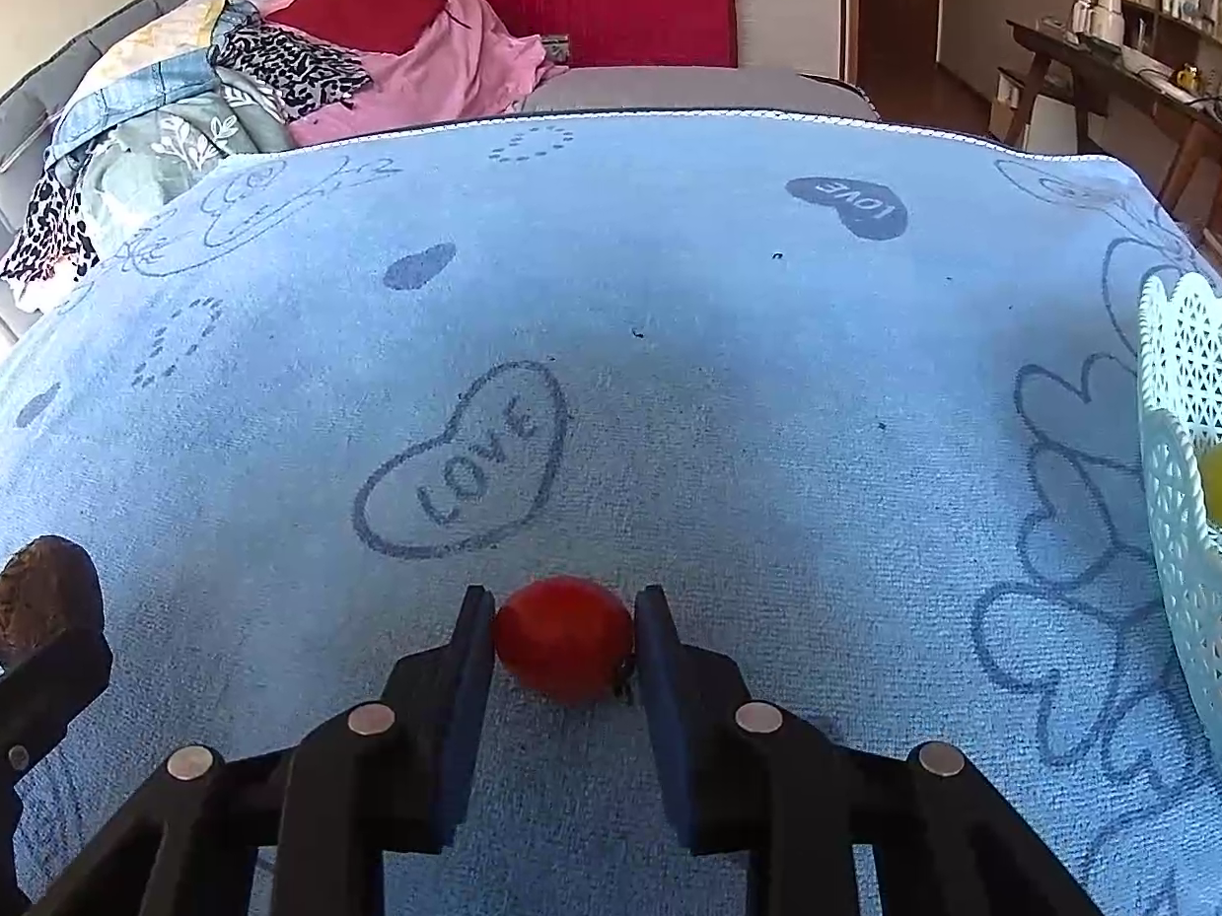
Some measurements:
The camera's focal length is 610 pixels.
Suppose the picture is rotated 270 degrees counterclockwise. Is the blue towel @ [804, 375] then in the bottom or top half?
=> bottom
Is there more horizontal room between the blue towel @ [804, 375] and the right edge of the photo than between it and the left edge?
=> no
